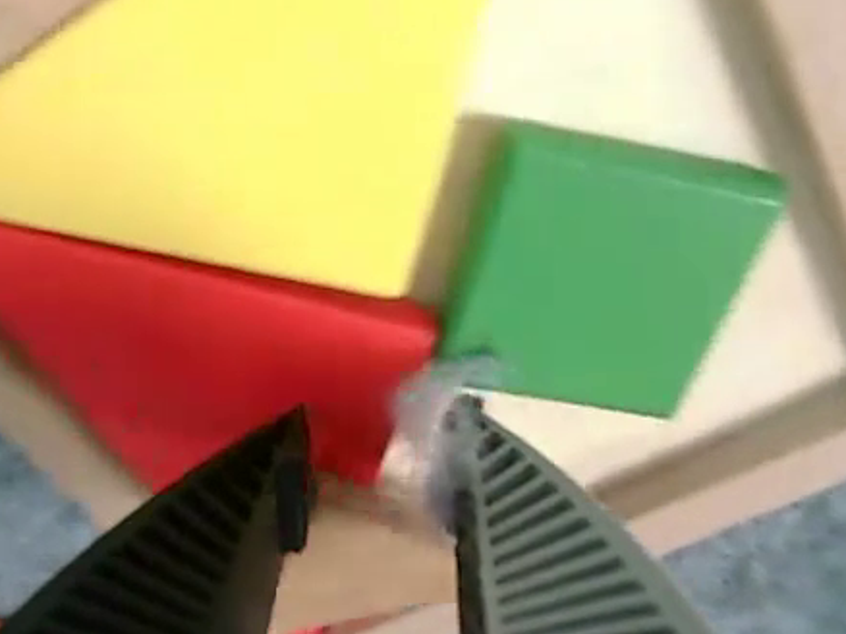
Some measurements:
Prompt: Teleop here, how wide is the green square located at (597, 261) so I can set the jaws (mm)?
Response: 35 millimeters

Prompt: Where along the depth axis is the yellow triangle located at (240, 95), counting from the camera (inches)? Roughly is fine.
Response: 4 inches

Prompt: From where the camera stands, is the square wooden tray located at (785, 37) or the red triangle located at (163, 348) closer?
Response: The square wooden tray

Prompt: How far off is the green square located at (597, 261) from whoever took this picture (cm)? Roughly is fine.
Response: 11 centimeters

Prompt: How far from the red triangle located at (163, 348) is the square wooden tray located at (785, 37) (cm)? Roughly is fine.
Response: 8 centimeters

